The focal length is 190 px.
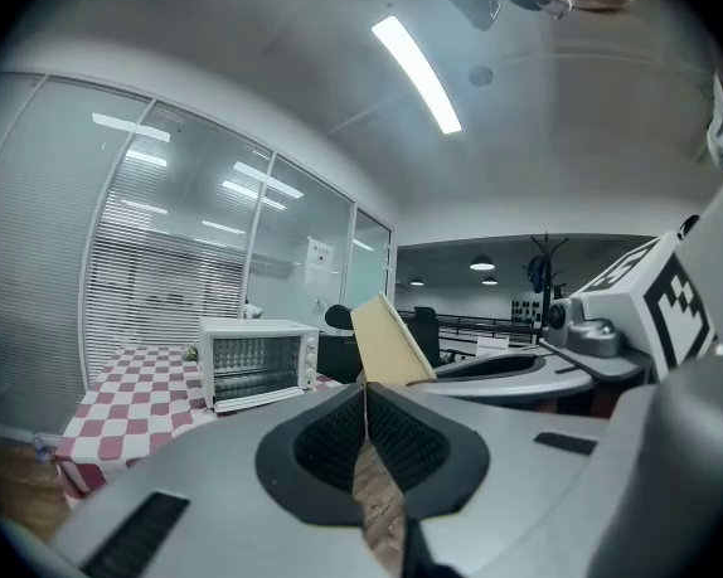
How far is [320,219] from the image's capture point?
178.8 centimetres

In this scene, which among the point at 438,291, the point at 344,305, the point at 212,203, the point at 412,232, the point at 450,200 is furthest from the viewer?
the point at 438,291

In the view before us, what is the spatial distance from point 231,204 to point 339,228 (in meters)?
1.11

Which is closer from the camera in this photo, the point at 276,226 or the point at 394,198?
the point at 276,226

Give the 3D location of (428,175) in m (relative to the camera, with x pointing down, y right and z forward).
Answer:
(-1.728, 1.033, 2.548)

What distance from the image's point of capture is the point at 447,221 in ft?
7.99

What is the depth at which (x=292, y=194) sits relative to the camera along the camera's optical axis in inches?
60.16

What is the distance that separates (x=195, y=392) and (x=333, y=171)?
2.17 metres

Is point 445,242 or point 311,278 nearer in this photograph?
point 311,278

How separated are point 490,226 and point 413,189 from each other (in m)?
1.38

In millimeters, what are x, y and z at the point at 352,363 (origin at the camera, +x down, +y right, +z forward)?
(441, -55, 1081)

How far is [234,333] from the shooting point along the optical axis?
503 mm

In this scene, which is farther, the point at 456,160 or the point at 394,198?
the point at 394,198

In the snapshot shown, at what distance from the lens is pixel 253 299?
1.31m

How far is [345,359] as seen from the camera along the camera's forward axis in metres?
1.04

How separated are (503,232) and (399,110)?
1834 mm

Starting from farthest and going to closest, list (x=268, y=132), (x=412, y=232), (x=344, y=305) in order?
(x=412, y=232)
(x=344, y=305)
(x=268, y=132)

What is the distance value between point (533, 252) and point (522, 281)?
0.98 metres

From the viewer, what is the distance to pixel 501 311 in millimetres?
4533

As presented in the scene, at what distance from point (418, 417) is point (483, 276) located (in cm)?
533.4

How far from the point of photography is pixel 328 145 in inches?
70.05

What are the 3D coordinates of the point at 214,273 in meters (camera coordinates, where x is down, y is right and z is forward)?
(-0.099, -0.990, 1.089)

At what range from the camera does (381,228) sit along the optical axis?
105.51 inches
